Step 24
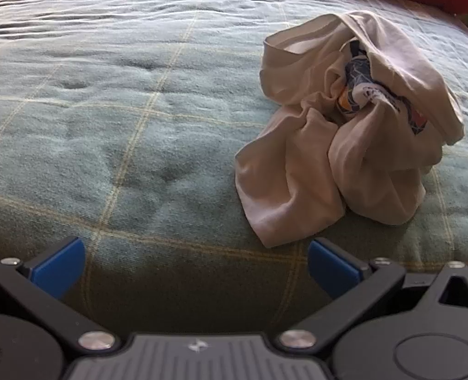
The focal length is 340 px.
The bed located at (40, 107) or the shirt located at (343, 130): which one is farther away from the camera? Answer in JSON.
{"result": "bed"}
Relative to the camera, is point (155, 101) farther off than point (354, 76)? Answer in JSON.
{"result": true}
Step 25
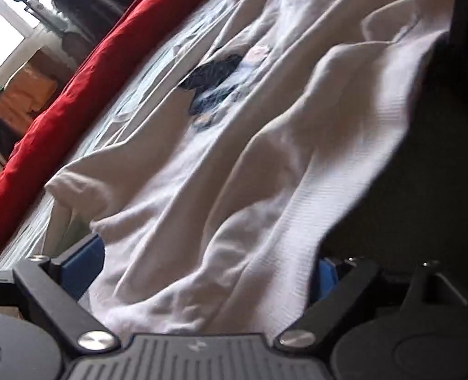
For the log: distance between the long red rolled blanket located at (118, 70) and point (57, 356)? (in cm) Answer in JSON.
{"result_cm": 84.8}
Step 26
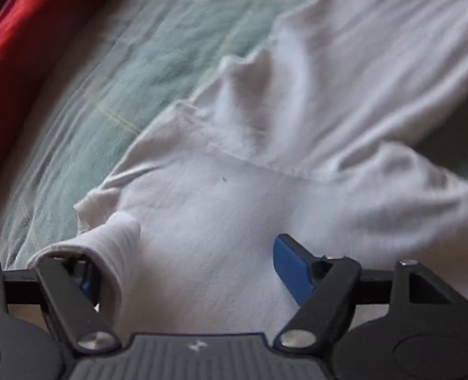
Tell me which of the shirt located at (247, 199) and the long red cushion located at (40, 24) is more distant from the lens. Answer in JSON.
{"result": "long red cushion"}
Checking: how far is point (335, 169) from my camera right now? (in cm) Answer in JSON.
{"result_cm": 15.9}
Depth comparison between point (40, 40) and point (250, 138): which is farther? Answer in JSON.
{"result": "point (40, 40)"}
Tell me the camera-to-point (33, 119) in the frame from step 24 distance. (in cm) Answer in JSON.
{"result_cm": 32.7}
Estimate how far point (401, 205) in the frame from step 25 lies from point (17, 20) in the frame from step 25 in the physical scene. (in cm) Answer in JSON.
{"result_cm": 288.6}
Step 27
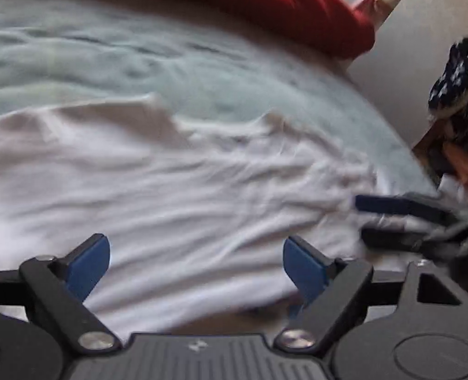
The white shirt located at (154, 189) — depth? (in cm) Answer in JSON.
{"result_cm": 22.6}
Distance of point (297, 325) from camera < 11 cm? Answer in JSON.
{"result": true}
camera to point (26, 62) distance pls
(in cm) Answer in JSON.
{"result_cm": 24.2}
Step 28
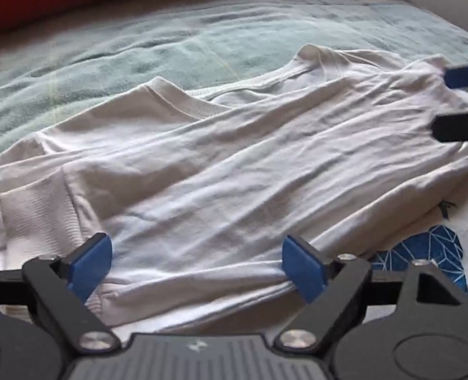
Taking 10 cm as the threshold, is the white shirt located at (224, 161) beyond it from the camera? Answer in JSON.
{"result": true}
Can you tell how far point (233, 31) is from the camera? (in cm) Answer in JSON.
{"result_cm": 36.9}
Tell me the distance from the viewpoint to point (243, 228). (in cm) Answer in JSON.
{"result_cm": 17.0}
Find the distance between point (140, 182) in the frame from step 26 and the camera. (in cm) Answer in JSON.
{"result_cm": 23.7}
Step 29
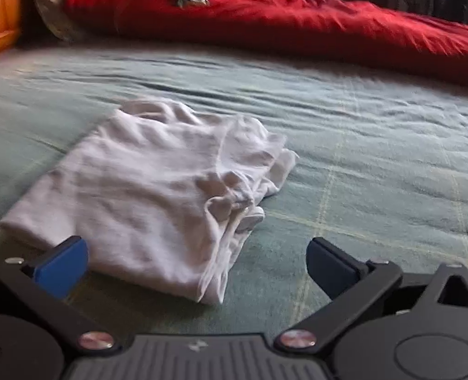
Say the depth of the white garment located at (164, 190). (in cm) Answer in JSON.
{"result_cm": 29.8}
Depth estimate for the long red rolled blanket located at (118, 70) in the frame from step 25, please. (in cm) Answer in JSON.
{"result_cm": 79.2}
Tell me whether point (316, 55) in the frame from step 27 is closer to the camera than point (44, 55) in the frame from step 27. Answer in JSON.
{"result": false}
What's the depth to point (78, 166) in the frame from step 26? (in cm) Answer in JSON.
{"result_cm": 31.7}
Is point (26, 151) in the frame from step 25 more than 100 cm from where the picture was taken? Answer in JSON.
{"result": false}
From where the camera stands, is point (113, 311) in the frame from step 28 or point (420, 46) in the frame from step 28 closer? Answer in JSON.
{"result": "point (113, 311) in the frame from step 28"}
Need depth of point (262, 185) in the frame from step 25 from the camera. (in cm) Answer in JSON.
{"result_cm": 18.9}
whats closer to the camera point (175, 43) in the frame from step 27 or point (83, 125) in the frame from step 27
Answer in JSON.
{"result": "point (83, 125) in the frame from step 27"}
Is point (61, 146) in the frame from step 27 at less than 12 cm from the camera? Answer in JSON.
{"result": false}
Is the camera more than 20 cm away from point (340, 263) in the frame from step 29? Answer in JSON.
{"result": false}
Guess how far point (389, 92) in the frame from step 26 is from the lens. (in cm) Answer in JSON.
{"result_cm": 16.0}
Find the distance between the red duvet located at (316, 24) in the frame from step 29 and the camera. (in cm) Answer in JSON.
{"result_cm": 74.3}
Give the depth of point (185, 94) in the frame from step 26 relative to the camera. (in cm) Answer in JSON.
{"result_cm": 26.5}
